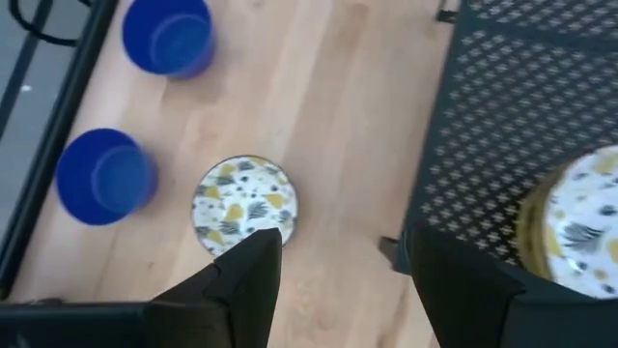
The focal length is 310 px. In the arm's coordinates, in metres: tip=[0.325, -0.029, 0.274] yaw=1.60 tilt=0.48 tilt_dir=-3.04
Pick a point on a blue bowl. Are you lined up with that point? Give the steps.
Blue bowl: at (106, 170)
Going straight down, the gripper lands at: (329, 222)
Error right in the picture ≈ -0.299 m
Error up in the picture ≈ 0.070 m
Picture right, in the arm's axes = (cos(yaw), sin(yaw)) = (cos(1.60), sin(1.60)) = (-0.029, 1.000)
Picture up, in the arm's axes = (-sin(yaw), cos(yaw)) = (-1.000, -0.029)
Move = error right · picture right + error up · picture up = -0.299 · (-0.029, 1.000) + 0.070 · (-1.000, -0.029) = (-0.061, -0.301) m
Target = tip + move = (0.325, -0.029) + (-0.061, -0.301) = (0.264, -0.330) m
Length of the move = √((-0.061)² + (-0.301)²) = 0.307 m
Lined up (within 0.02 m)? 0.307 ≥ 0.02, so no
